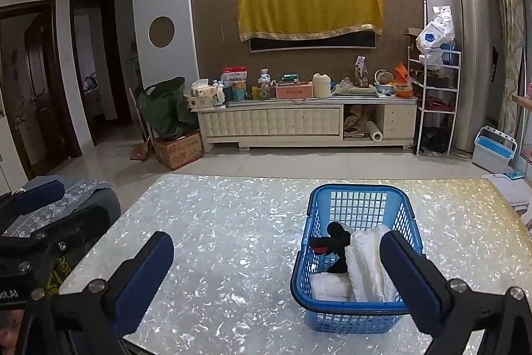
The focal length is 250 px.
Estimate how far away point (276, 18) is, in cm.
175.9
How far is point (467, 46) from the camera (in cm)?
132.0
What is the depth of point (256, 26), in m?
1.810
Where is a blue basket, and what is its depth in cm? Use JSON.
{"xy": [361, 207], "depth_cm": 50.2}
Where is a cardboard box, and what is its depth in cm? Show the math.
Pixel: (183, 151)
Opposite edges: (176, 139), (181, 167)
Span in the image = √((181 - 176)² + (167 - 139)²) = 28 px
True span ≈ 21.9 cm
Depth = focal length · true span / span in the image = 250 · 21.9 / 28 = 195.5 cm
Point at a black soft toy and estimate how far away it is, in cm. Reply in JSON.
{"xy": [332, 243], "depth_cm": 41.5}
